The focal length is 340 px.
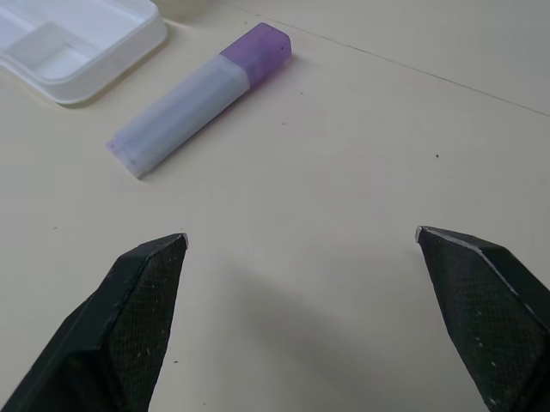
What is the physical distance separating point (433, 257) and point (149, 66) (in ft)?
0.620

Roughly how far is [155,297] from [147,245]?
0.69 inches

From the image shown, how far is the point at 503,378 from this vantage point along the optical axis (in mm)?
65

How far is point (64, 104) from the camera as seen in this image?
19.3 cm

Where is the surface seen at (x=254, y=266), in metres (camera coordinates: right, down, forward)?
(-0.006, 0.023, 0.127)

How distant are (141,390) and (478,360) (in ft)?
0.236

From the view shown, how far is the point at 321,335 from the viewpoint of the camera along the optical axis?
0.355 feet

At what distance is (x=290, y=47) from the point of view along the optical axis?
0.187 meters

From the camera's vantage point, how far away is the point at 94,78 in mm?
191

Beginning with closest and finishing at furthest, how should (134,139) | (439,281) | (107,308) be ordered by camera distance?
(107,308), (439,281), (134,139)

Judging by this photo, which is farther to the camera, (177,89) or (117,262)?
(177,89)

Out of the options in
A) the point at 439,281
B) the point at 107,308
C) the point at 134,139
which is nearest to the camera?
the point at 107,308

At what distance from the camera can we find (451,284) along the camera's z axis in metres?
0.083

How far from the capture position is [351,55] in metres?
0.193

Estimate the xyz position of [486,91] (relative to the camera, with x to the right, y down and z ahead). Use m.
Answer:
(0.110, -0.059, 0.171)

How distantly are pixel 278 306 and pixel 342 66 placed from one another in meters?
0.140

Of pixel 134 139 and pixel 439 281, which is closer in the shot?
pixel 439 281

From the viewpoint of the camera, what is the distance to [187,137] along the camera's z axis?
0.168 metres

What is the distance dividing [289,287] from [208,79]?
111 millimetres

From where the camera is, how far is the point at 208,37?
211 mm

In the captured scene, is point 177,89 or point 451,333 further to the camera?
point 177,89

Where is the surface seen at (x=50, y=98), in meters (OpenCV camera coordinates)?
(-0.130, -0.064, 0.196)
